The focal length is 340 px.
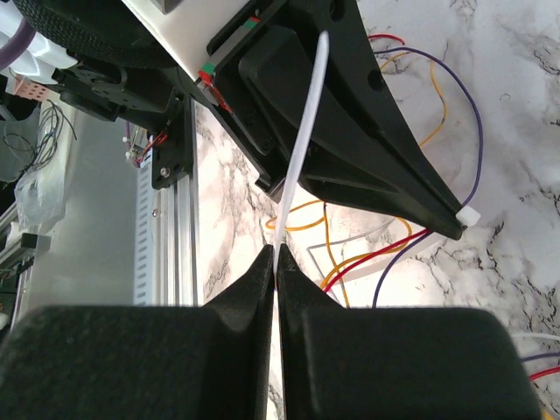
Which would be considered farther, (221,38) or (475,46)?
(475,46)

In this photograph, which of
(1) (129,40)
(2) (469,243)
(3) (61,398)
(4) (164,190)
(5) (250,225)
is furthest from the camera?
(4) (164,190)

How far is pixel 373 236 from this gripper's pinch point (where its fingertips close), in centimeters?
10.5

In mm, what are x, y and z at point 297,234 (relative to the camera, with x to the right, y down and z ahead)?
(13, 17, 270)

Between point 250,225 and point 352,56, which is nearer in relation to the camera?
point 352,56

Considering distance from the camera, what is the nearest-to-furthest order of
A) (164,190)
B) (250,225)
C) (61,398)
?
(61,398) < (250,225) < (164,190)

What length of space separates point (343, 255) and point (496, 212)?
3.81 inches

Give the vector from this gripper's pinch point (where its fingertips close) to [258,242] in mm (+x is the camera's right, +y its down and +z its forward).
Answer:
(-14, 8, 144)

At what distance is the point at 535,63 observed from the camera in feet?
0.64

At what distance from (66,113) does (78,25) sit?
0.66 m

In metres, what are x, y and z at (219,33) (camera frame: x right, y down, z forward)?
(-0.023, -0.065, 0.124)

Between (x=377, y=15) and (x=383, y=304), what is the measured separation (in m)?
0.22

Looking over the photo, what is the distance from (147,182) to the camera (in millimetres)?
442

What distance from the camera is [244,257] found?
300mm

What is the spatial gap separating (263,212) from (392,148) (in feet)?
0.55

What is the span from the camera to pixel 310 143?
0.17 meters

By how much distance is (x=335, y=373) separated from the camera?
0.097ft

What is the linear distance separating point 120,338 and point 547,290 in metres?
0.20

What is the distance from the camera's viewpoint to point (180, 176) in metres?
0.39

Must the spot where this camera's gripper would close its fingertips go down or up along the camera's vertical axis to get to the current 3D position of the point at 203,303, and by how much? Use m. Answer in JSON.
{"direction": "down", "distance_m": 0.067}

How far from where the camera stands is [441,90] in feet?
0.74

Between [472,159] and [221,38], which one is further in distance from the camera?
[472,159]

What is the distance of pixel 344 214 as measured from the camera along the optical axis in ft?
0.81

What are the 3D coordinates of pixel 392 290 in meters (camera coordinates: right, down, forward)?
(0.069, 0.049, 0.214)

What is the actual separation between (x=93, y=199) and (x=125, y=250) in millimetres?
161

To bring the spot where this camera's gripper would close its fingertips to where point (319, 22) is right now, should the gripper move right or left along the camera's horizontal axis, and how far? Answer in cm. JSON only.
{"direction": "right", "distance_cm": 1.9}

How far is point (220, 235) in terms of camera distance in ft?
1.07
